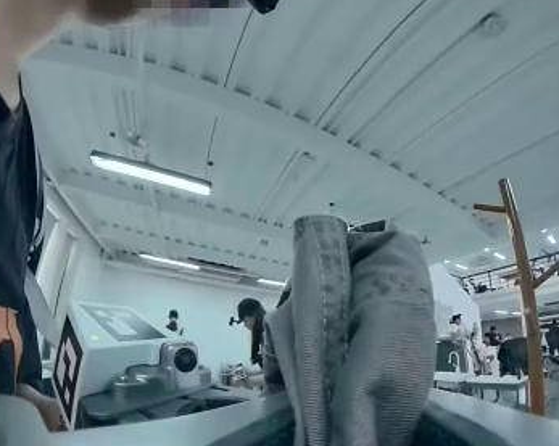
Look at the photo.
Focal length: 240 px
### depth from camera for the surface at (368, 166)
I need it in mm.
The surface at (368, 166) sits about 2108 mm away.

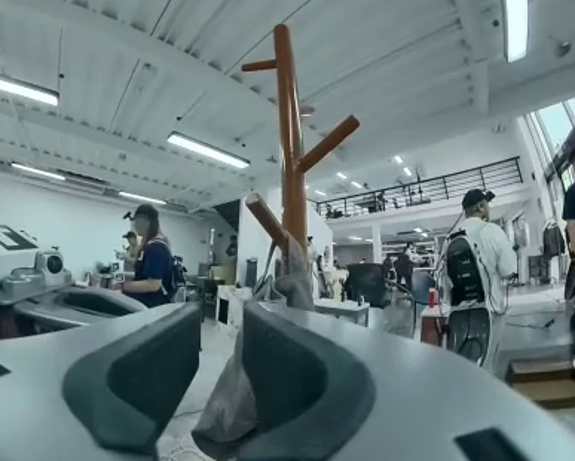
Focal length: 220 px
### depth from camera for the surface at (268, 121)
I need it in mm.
The surface at (268, 121) sits about 2394 mm away.

